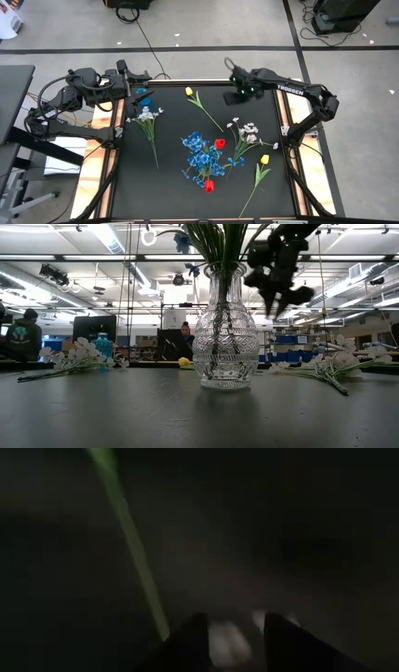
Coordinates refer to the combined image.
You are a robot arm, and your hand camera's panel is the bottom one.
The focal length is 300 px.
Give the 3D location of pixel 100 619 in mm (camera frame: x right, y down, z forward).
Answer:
(-94, 57, 290)

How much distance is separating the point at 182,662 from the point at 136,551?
8.28 inches

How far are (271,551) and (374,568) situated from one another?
74 mm

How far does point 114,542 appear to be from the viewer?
0.28 meters

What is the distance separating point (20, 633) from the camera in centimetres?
32.4

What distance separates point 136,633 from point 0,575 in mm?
166

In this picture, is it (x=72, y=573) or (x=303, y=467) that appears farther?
(x=72, y=573)

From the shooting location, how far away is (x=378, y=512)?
0.683 feet

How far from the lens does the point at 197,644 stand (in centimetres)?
8.1

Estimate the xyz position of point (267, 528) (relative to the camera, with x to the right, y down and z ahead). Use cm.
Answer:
(5.2, -2.4, 23.3)

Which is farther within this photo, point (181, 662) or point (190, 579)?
point (190, 579)

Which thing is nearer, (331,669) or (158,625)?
(331,669)

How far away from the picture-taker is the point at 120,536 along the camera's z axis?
0.900 feet

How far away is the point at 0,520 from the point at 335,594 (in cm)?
32.3

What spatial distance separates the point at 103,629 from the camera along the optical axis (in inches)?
11.43

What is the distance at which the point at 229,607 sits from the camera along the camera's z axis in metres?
0.25

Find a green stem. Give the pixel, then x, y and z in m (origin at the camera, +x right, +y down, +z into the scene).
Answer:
(128, 525), at (-0.062, -0.030, 0.270)

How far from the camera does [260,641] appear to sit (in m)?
0.24
